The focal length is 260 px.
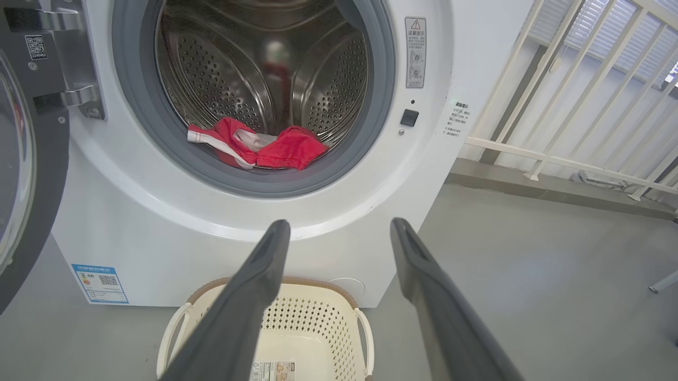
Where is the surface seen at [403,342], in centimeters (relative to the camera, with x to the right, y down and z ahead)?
(14.3, 34.4, 56.1)

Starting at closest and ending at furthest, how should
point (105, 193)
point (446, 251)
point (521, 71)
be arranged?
1. point (105, 193)
2. point (446, 251)
3. point (521, 71)

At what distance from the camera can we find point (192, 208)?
1.294 feet

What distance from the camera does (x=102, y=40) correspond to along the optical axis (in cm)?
26.3

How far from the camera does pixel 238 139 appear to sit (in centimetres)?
42.2

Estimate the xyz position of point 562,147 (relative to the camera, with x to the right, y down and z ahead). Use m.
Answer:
(1.303, -0.224, 1.457)

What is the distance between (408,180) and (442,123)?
99 mm

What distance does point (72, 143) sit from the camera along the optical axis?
0.993 feet

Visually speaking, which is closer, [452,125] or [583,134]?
[452,125]

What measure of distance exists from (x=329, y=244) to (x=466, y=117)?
29.8 centimetres

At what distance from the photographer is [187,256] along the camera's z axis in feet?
1.390

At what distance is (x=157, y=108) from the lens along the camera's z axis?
0.318 metres

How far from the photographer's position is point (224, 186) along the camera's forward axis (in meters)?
0.385

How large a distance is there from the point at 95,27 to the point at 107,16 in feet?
0.061

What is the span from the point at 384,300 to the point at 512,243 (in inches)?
26.12

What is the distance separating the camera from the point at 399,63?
32.7cm

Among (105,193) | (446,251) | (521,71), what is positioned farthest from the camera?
(521,71)

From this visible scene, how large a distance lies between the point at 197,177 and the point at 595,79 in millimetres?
1776

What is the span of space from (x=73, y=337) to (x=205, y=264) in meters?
0.274

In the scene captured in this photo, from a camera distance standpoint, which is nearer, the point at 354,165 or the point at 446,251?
the point at 354,165

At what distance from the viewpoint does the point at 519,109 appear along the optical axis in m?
1.306

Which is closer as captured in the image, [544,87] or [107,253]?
[107,253]

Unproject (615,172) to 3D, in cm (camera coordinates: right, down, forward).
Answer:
(177.7, -8.9, 157.4)
